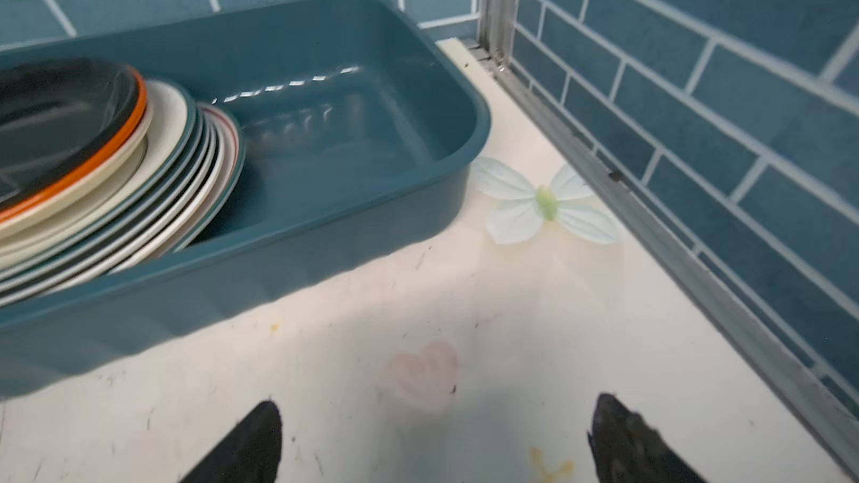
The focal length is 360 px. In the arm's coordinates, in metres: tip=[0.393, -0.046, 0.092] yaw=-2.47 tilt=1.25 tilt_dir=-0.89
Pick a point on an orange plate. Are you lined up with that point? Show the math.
Orange plate: at (89, 165)
Going straight down, the gripper lands at: (433, 481)
Gap right in the picture ≈ -0.178 m
Gap up in the picture ≈ 0.121 m
Picture right, in the arm's axes = (cos(yaw), sin(yaw)) = (cos(-2.47), sin(-2.47)) = (-0.783, -0.622)
Picture up, in the arm's axes = (-sin(yaw), cos(yaw)) = (0.622, -0.783)
Move = gap right × picture right + gap up × picture up = -0.178 × (-0.783, -0.622) + 0.121 × (0.622, -0.783) = (0.215, 0.016) m
Target = tip + move = (0.393, -0.046) + (0.215, 0.016) = (0.608, -0.030) m
Distance to move = √(0.215² + 0.016²) = 0.216 m
Lined up (within 0.02 m)? 0.216 ≥ 0.02, so no
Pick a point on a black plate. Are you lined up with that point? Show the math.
Black plate: at (4, 132)
Going straight down, the gripper lands at: (433, 481)
Gap right in the picture ≈ -0.267 m
Gap up in the picture ≈ 0.167 m
Picture right, in the arm's axes = (cos(yaw), sin(yaw)) = (cos(-2.47), sin(-2.47)) = (-0.783, -0.622)
Picture up, in the arm's axes = (-sin(yaw), cos(yaw)) = (0.622, -0.783)
Move = gap right × picture right + gap up × picture up = -0.267 × (-0.783, -0.622) + 0.167 × (0.622, -0.783) = (0.313, 0.035) m
Target = tip + move = (0.393, -0.046) + (0.313, 0.035) = (0.706, -0.011) m
Distance to move = √(0.313² + 0.035²) = 0.315 m
Lined up (within 0.02 m)? 0.315 ≥ 0.02, so no
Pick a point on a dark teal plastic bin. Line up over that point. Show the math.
Dark teal plastic bin: at (363, 119)
Going straight down, the gripper lands at: (433, 481)
Gap right in the picture ≈ -0.055 m
Gap up in the picture ≈ 0.242 m
Picture right, in the arm's axes = (cos(yaw), sin(yaw)) = (cos(-2.47), sin(-2.47)) = (-0.783, -0.622)
Picture up, in the arm's axes = (-sin(yaw), cos(yaw)) = (0.622, -0.783)
Move = gap right × picture right + gap up × picture up = -0.055 × (-0.783, -0.622) + 0.242 × (0.622, -0.783) = (0.194, -0.155) m
Target = tip + move = (0.393, -0.046) + (0.194, -0.155) = (0.587, -0.201) m
Distance to move = √(0.194² + (-0.155)²) = 0.248 m
Already lined up (within 0.02 m)? 0.248 ≥ 0.02, so no
